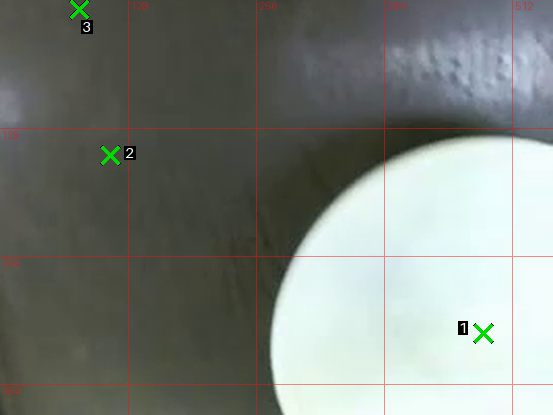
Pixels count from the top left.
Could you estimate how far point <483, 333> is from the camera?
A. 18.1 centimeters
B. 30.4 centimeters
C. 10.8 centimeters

A. 18.1 centimeters

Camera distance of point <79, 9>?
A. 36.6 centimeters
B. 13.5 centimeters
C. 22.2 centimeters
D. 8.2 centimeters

C. 22.2 centimeters

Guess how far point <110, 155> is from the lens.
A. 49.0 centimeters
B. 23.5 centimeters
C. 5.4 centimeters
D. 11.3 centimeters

B. 23.5 centimeters

